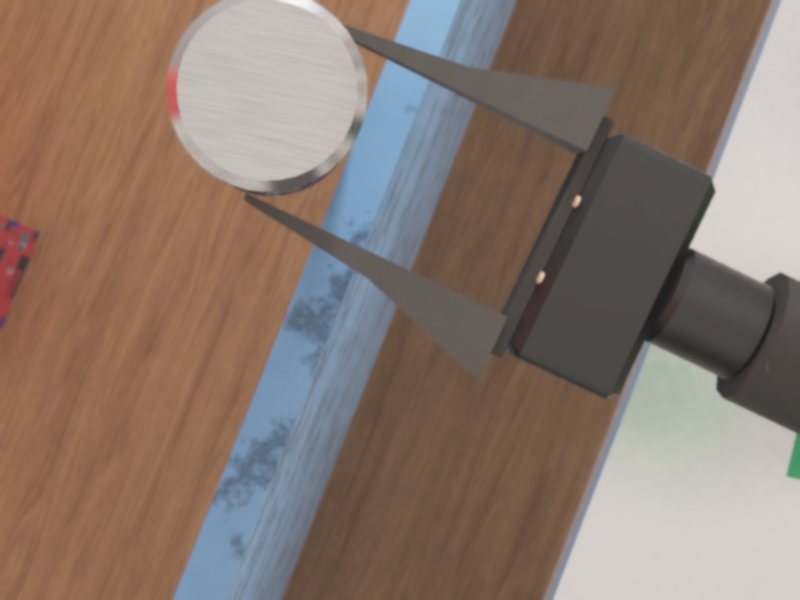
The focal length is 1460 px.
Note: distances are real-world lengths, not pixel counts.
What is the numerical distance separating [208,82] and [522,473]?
110.7 centimetres

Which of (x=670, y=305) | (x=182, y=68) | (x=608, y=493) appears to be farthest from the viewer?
(x=608, y=493)

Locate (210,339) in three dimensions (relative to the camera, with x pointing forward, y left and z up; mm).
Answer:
(1598, 207, -43)

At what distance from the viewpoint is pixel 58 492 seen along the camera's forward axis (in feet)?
5.211

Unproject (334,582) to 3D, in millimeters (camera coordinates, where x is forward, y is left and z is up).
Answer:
(1582, 71, -305)

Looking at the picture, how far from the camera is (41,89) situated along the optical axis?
161.4cm

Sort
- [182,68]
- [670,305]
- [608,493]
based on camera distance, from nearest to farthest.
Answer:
[182,68], [670,305], [608,493]

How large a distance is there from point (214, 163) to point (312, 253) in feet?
0.322

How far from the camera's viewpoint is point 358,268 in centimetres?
59.1

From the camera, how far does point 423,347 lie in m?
1.597

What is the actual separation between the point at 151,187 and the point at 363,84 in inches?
43.24

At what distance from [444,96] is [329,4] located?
0.829 meters

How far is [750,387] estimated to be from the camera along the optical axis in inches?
23.32

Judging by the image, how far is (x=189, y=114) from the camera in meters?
0.535

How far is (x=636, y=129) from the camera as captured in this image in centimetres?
161.1

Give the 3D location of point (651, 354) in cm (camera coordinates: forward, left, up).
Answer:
(91.6, -15.7, -3.4)

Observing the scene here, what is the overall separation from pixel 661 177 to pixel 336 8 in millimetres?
1079

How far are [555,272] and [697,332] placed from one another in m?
0.062

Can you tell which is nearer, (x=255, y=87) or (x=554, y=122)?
(x=255, y=87)

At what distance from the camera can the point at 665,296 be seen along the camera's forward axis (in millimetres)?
598

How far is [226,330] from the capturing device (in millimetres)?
1599

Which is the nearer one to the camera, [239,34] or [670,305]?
[239,34]

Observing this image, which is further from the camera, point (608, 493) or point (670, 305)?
point (608, 493)
